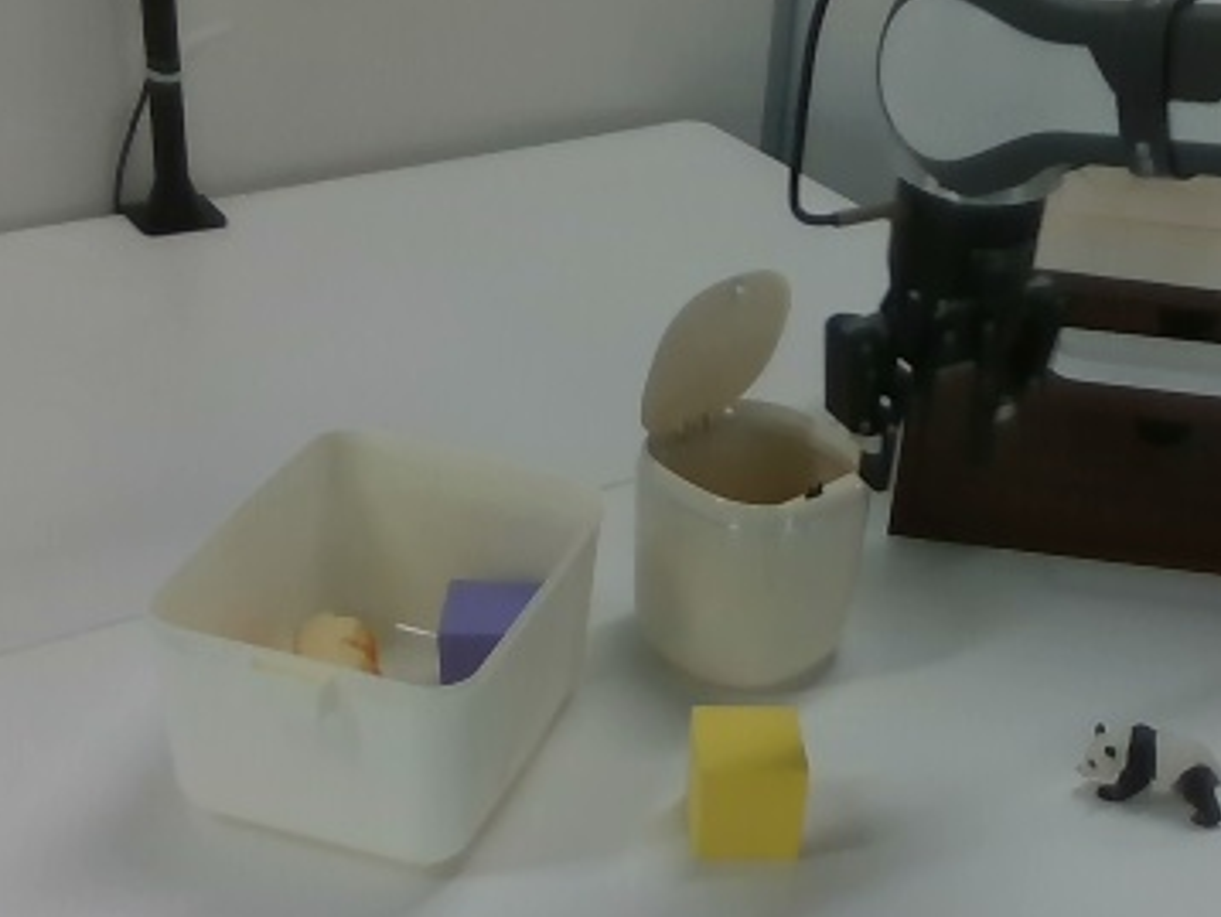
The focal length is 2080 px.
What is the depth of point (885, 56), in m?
0.852
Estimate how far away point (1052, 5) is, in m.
0.794
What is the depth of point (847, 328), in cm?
103.2
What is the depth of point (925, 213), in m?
1.002
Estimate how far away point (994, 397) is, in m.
1.114
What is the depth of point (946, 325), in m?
1.046
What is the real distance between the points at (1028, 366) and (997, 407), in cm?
2.7
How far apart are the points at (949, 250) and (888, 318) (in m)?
0.051
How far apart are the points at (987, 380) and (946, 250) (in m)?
0.125
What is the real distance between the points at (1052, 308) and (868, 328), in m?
0.117
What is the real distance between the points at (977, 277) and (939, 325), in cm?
4.2
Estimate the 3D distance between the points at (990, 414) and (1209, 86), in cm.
38.0
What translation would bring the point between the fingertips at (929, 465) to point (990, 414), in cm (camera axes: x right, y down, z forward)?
3.3, -2.7, -0.5
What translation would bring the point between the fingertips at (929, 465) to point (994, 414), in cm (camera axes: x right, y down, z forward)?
3.4, -2.7, -0.8
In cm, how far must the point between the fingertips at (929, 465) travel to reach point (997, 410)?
4.7
